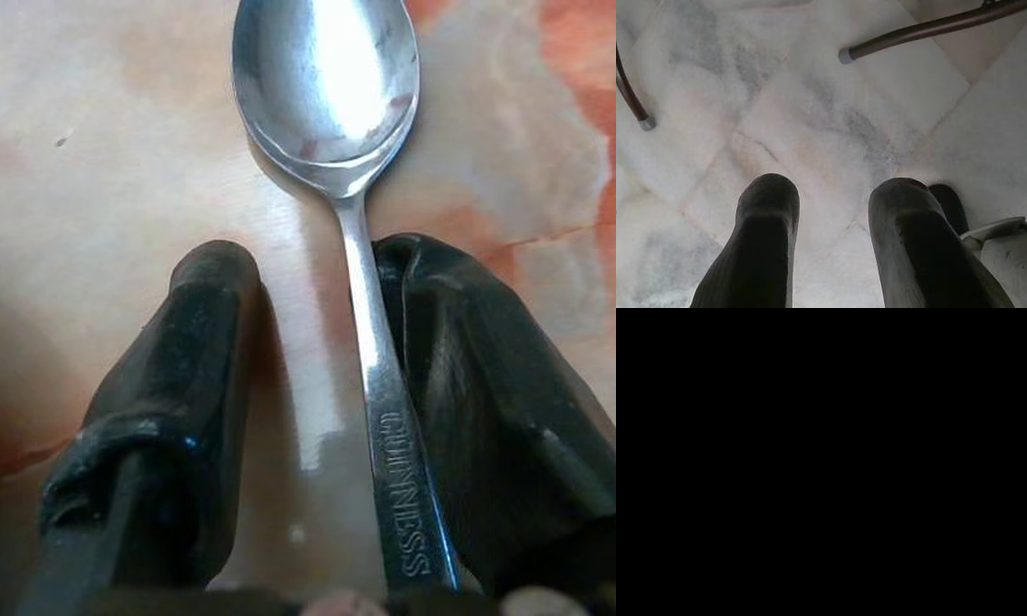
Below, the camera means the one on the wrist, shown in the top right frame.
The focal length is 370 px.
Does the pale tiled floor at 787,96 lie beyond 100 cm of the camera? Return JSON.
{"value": false}
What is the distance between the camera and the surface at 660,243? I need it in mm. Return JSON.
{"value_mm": 673}
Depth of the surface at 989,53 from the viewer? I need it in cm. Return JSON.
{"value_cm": 59.8}
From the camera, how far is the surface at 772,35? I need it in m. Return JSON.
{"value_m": 0.648}
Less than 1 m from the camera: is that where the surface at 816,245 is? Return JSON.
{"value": true}
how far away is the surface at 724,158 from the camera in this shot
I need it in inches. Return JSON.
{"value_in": 25.9}
